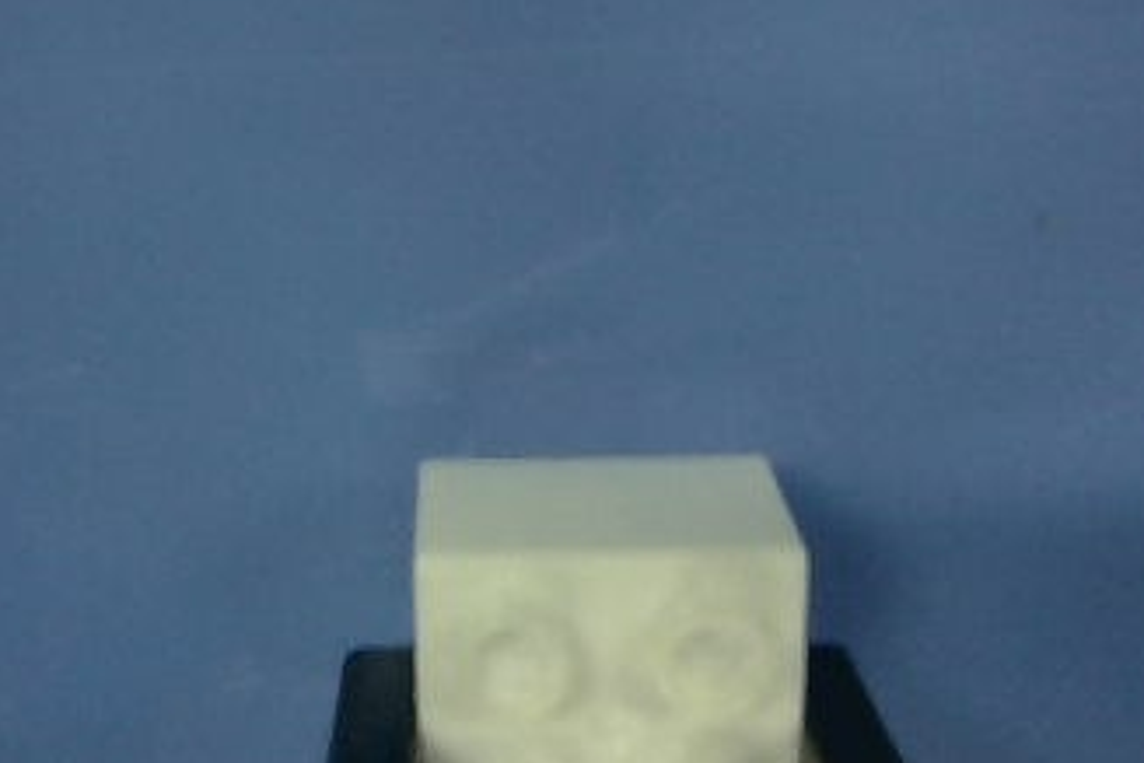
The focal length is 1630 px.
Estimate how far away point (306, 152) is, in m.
0.16
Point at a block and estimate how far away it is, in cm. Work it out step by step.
Location: (613, 607)
Opposite edges: (418, 675), (802, 675)
Span in the image = 802 - 418 = 384 px
Real span ≈ 3.1 cm
Depth = focal length * real span / span in the image = 1630 * 3.1 / 384 = 13.2 cm
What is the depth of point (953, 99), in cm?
15.3
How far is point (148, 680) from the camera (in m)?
0.17
